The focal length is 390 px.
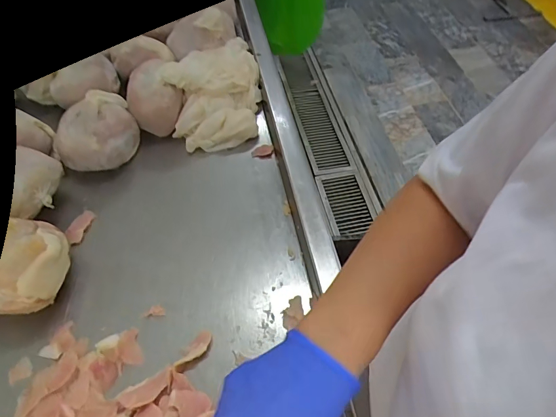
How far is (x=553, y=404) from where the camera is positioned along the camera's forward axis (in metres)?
0.173

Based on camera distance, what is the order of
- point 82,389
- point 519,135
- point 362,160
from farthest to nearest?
point 362,160 → point 82,389 → point 519,135

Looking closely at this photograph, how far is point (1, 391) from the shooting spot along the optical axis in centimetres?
49.5

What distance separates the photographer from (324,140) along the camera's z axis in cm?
193.0

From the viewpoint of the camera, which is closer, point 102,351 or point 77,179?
point 102,351

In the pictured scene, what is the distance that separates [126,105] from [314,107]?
1.560 meters

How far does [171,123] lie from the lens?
0.723 m

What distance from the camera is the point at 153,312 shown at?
0.546 meters

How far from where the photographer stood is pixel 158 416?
0.436 meters

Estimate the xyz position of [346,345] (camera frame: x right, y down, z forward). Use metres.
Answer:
(0.049, 0.098, 0.279)

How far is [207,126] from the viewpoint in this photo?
0.718 m

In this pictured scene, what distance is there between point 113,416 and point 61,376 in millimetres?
92

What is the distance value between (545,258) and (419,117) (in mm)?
1933

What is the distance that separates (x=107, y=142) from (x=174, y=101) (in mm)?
140

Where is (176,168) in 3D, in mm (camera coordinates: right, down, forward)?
(-175, -69, 676)

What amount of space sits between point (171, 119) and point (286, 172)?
0.251 m

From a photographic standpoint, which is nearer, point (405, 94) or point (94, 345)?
point (94, 345)

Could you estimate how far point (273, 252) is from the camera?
595 millimetres

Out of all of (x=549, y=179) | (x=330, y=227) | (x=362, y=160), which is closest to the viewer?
(x=549, y=179)

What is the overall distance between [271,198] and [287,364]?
1.289ft

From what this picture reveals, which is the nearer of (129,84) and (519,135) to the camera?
(519,135)

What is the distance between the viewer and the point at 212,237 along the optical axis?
1.988 feet

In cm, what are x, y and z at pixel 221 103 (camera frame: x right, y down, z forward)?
(-10.8, -20.0, 74.5)
